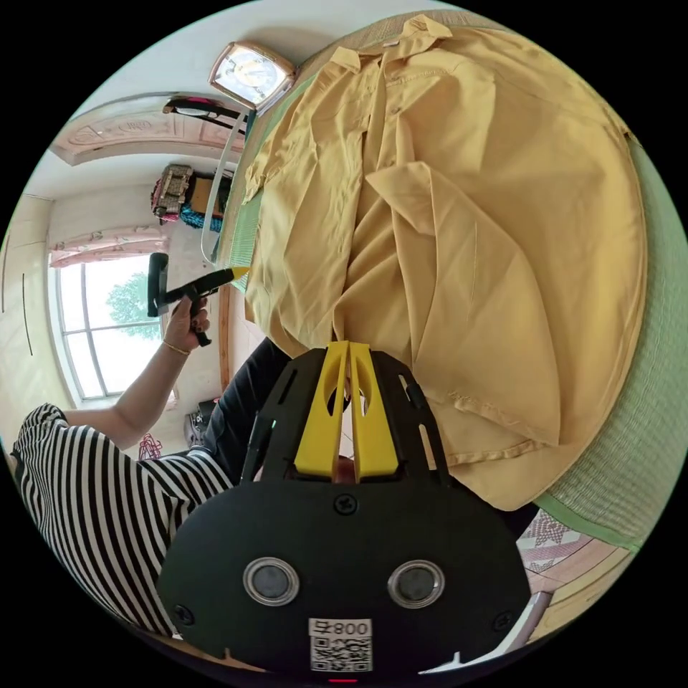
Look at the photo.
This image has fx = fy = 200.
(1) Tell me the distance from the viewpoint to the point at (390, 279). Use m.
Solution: 0.152
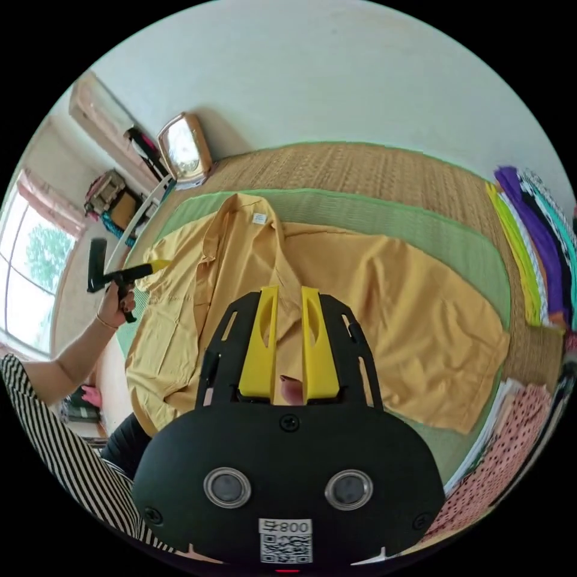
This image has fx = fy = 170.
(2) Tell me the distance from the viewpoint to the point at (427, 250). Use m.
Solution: 0.229
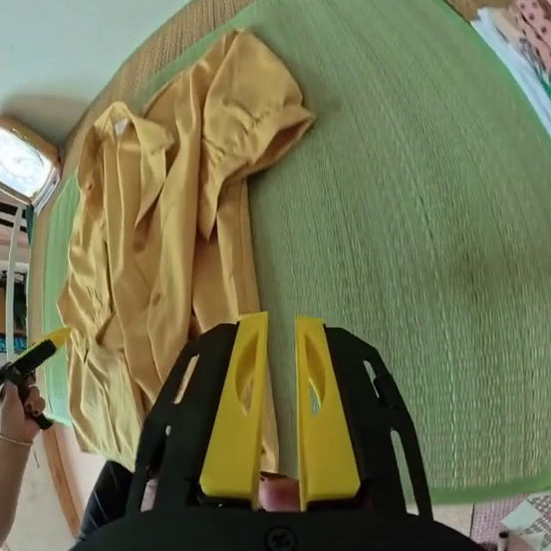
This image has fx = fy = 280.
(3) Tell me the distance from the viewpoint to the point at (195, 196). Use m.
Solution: 0.306
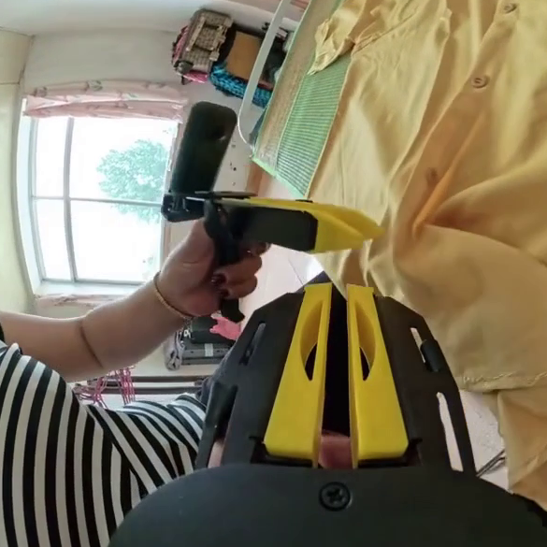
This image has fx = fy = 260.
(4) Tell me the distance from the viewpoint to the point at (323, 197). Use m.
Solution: 0.347
